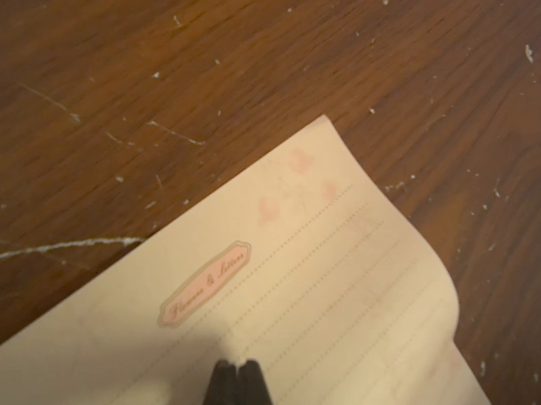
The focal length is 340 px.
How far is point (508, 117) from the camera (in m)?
0.179
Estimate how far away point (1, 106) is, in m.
0.087
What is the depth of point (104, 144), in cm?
9.5
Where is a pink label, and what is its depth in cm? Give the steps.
Position in the image: (205, 285)
Opposite edges: (159, 325), (248, 243)
Span in pixels = √((248 - 159)² + (325 - 243)²) = 121 px
Physical span ≈ 3.3 cm
Depth = focal length · physical span / span in pixels = 340 · 3.3 / 121 = 9.3 cm
